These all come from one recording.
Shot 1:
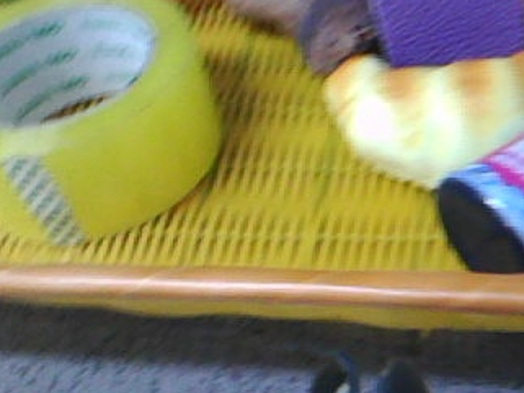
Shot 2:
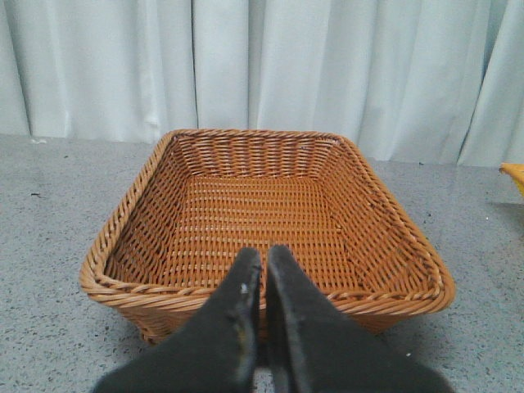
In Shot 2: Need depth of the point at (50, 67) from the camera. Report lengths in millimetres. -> 636 mm
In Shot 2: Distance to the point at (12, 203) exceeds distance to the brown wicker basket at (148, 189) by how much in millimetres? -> 76 mm
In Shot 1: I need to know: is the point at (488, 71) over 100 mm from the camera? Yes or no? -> yes
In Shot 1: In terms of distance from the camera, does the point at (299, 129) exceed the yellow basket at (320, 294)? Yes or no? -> yes
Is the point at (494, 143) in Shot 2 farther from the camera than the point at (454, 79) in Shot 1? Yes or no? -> yes
